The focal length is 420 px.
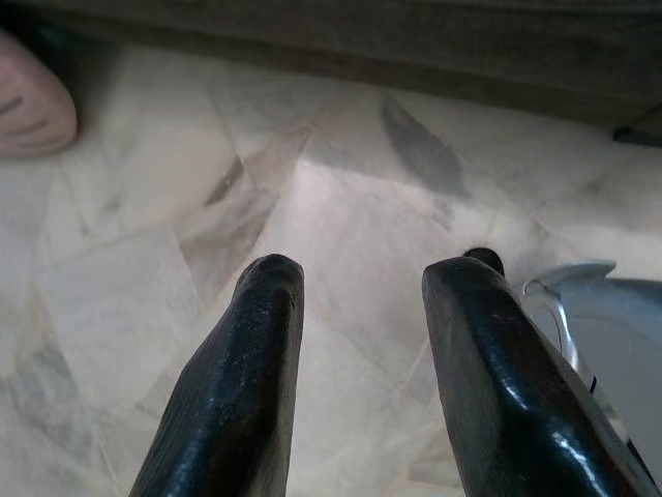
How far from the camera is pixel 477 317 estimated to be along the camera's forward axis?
6.9 cm

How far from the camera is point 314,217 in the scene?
0.672 meters

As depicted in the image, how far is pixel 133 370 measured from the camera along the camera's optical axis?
733mm

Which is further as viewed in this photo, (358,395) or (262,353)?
(358,395)

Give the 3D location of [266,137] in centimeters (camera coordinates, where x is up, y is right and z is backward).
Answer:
(18.0, -11.4, -70.4)

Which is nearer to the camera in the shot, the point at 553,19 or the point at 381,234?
the point at 553,19

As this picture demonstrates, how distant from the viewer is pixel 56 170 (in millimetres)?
805

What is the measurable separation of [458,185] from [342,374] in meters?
0.339

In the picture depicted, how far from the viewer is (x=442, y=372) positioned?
91 mm

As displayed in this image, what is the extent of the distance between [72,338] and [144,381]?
0.150m

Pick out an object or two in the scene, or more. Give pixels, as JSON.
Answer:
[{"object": "marble floor", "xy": [145, 186]}]

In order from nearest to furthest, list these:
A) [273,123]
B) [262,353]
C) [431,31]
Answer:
[262,353] < [431,31] < [273,123]

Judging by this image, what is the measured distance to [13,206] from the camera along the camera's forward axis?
803 mm

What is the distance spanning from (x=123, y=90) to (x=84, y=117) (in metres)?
0.095

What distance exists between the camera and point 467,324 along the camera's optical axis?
0.229ft

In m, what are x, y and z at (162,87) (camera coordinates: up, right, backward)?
(0.301, -0.329, -0.801)

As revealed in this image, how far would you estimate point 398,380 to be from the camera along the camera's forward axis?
0.640m

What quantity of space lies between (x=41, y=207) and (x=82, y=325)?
0.817 ft
